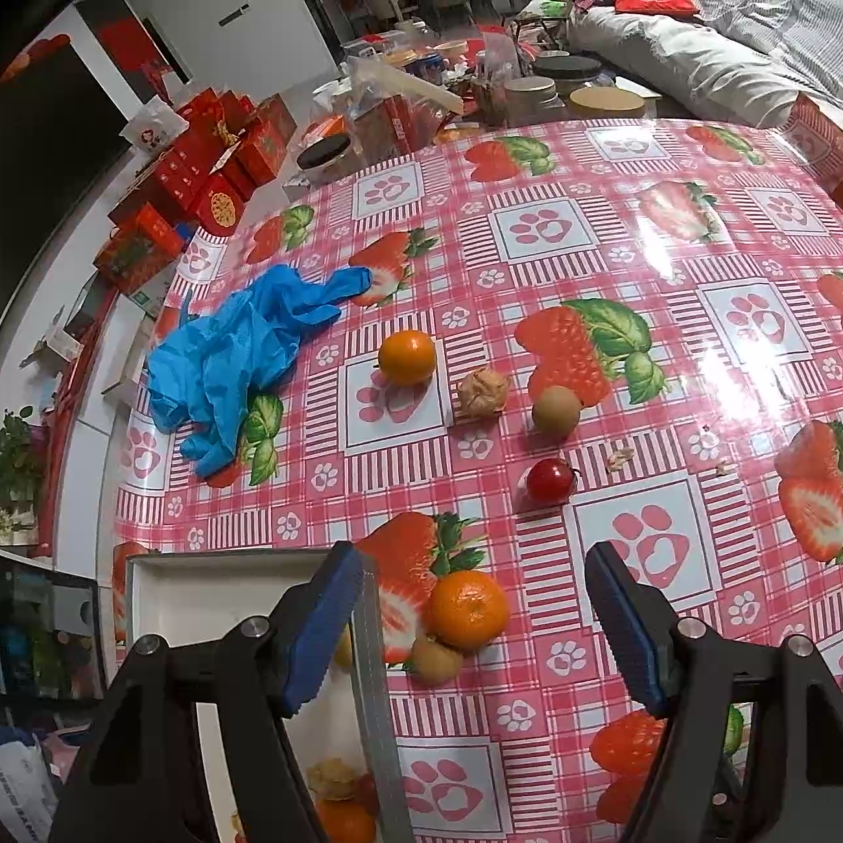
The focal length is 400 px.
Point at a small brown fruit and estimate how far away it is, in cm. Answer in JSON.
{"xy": [438, 663], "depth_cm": 16.7}
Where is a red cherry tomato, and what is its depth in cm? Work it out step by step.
Position in the image: (553, 478)
Opposite edges: (526, 481), (575, 481)
Size in pixels = 575 − 526 = 49 px
True size ≈ 2.4 cm
Distance from the camera = focal length × true size / size in pixels = 400 × 2.4 / 49 = 19.6 cm
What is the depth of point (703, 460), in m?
0.19
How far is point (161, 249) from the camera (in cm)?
107.7
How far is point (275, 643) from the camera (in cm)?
6.5
